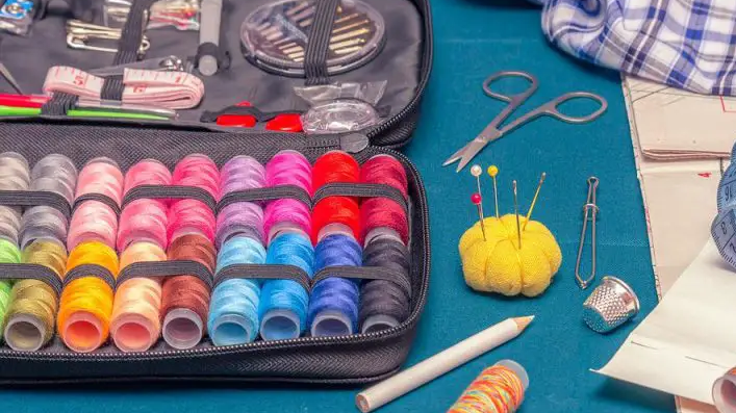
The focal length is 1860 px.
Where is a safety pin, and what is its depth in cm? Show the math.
Location: (584, 228)
Opposite edges: (582, 289), (592, 177)
Size in the image = sqrt((592 - 582)**2 + (289 - 177)**2) = 112 px
Physical size ~ 4.6 cm
Depth = focal length * physical size / size in the image = 1860 * 4.6 / 112 = 76.4 cm
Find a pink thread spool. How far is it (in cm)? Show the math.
Location: (95, 210)
Opposite edges: (89, 239), (105, 157)
Size in the image = sqrt((105 - 89)**2 + (239 - 157)**2) = 84 px
Physical size ~ 3.3 cm
Depth = focal length * physical size / size in the image = 1860 * 3.3 / 84 = 73.1 cm
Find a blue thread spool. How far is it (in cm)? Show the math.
Location: (285, 292)
Opposite edges: (278, 339), (295, 233)
Size in the image = sqrt((295 - 278)**2 + (339 - 233)**2) = 107 px
Physical size ~ 3.9 cm
Depth = focal length * physical size / size in the image = 1860 * 3.9 / 107 = 67.8 cm
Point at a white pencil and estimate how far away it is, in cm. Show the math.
Location: (440, 363)
Opposite edges: (355, 404), (532, 318)
Size in the image = sqrt((532 - 355)**2 + (404 - 318)**2) = 197 px
Physical size ~ 7.3 cm
Depth = focal length * physical size / size in the image = 1860 * 7.3 / 197 = 68.9 cm
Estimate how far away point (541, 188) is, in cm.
78.5
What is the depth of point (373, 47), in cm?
84.8
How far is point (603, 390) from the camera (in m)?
0.692
